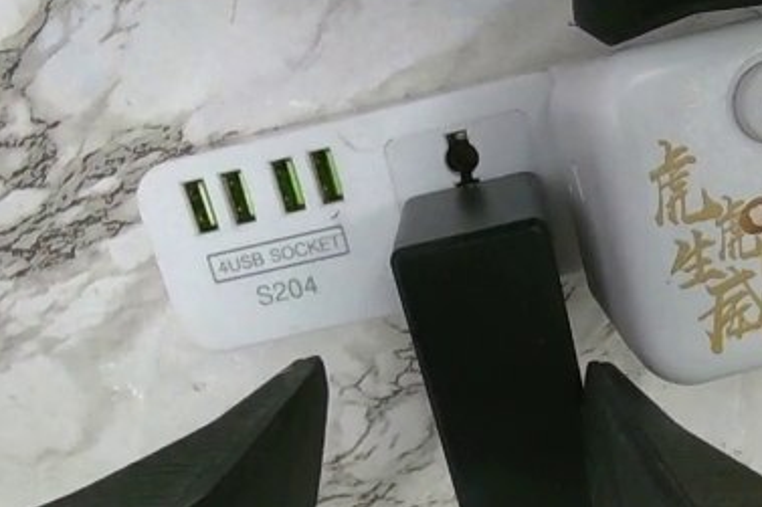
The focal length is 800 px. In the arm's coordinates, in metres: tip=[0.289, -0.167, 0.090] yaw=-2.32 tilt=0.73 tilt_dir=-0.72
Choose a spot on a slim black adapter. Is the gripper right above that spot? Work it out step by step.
Slim black adapter: at (475, 273)
Going straight down, the gripper lands at: (454, 377)
Offset right in the picture ≈ 0.004 m
Offset up in the picture ≈ 0.020 m
Picture right, in the arm's axes = (cos(yaw), sin(yaw)) = (cos(-2.32), sin(-2.32)) = (-0.681, -0.732)
Picture up, in the arm's axes = (-sin(yaw), cos(yaw)) = (0.732, -0.681)
Move = offset right * picture right + offset up * picture up = 0.004 * (-0.681, -0.732) + 0.020 * (0.732, -0.681) = (0.012, -0.017) m
Target = tip + move = (0.289, -0.167) + (0.012, -0.017) = (0.301, -0.184) m
Length of the move = sqrt(0.012^2 + (-0.017)^2) = 0.021 m
Lined up (within 0.02 m)? 0.021 >= 0.02, so no
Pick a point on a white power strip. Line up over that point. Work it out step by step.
White power strip: at (273, 229)
Going straight down, the gripper lands at: (454, 377)
Offset right in the picture ≈ -0.056 m
Offset up in the picture ≈ 0.022 m
Picture right, in the arm's axes = (cos(yaw), sin(yaw)) = (cos(-2.32), sin(-2.32)) = (-0.681, -0.732)
Picture up, in the arm's axes = (-sin(yaw), cos(yaw)) = (0.732, -0.681)
Move = offset right * picture right + offset up * picture up = -0.056 * (-0.681, -0.732) + 0.022 * (0.732, -0.681) = (0.054, 0.026) m
Target = tip + move = (0.289, -0.167) + (0.054, 0.026) = (0.343, -0.141) m
Length of the move = sqrt(0.054^2 + 0.026^2) = 0.060 m
Lined up before the move (within 0.02 m)? 0.060 >= 0.02, so no
